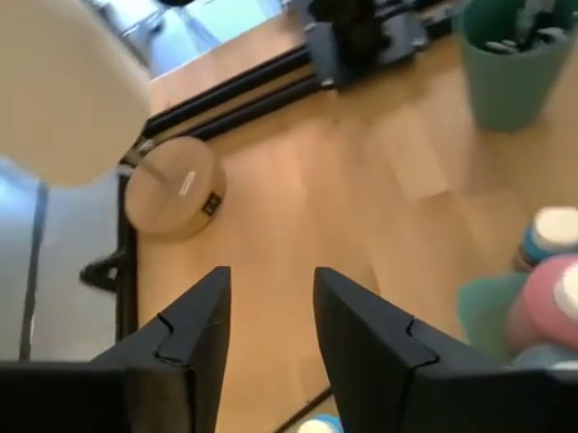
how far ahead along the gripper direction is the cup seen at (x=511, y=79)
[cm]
23.6 centimeters
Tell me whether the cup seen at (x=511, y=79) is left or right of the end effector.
right
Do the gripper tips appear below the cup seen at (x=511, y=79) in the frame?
yes
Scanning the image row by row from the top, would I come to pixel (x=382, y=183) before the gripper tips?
yes
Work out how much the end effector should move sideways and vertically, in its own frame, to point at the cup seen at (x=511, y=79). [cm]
right: 20.9 centimeters, up: 4.8 centimeters
